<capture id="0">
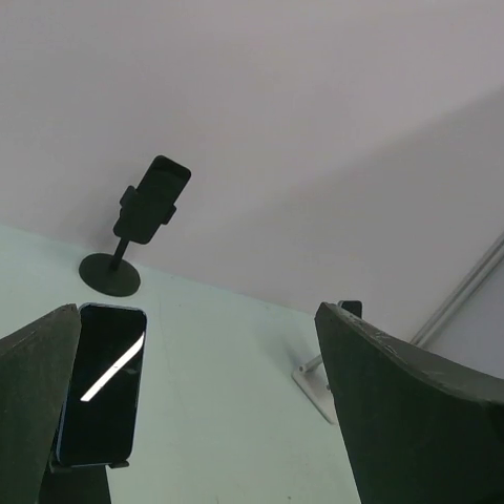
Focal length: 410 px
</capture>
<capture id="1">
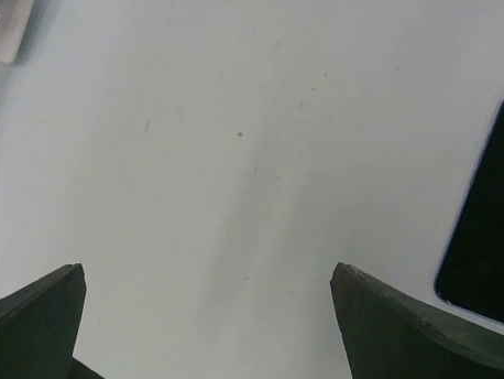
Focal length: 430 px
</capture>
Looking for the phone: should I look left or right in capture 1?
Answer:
Right
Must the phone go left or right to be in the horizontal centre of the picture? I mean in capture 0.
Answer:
Right
